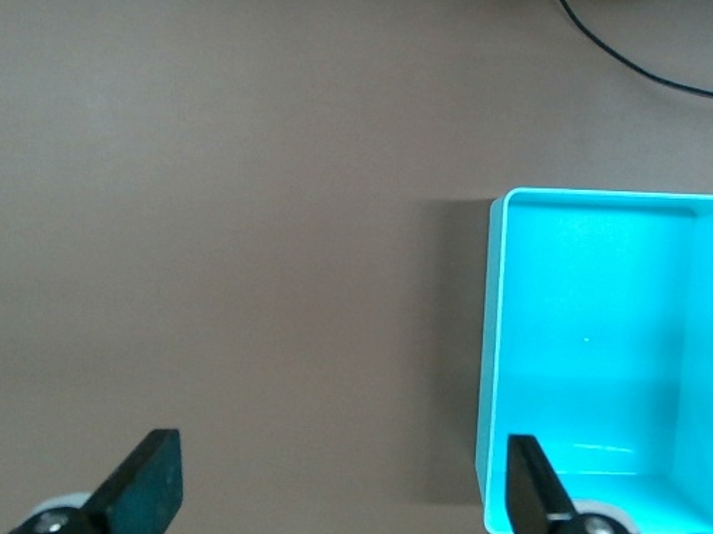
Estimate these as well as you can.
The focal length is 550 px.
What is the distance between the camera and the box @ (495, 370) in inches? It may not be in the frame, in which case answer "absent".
20 inches or so.
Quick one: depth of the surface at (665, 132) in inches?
Somewhere near 22 inches.
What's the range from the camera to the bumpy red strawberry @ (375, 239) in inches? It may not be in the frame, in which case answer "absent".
absent
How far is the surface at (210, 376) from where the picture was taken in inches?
The camera is 24 inches from the surface at (210, 376).
